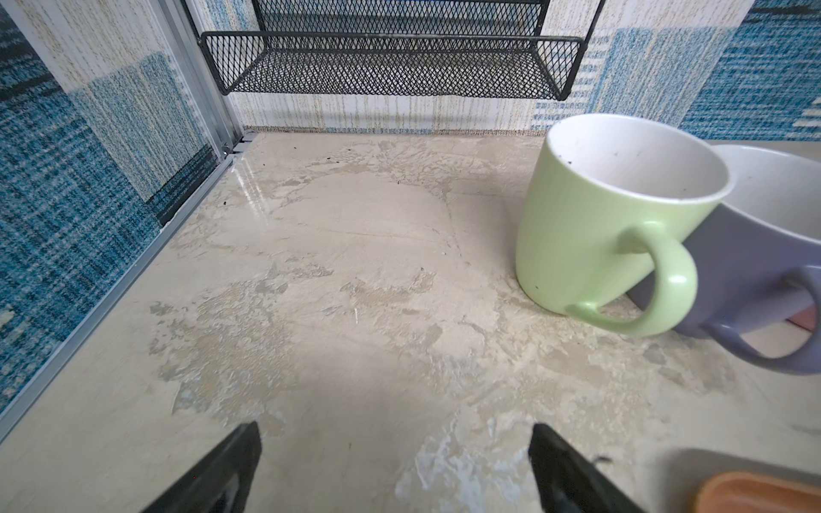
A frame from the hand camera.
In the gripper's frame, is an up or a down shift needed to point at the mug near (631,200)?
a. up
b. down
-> a. up
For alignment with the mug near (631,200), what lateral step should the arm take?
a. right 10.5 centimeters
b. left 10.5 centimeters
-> a. right 10.5 centimeters
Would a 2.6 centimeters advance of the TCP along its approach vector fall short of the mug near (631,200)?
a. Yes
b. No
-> a. Yes
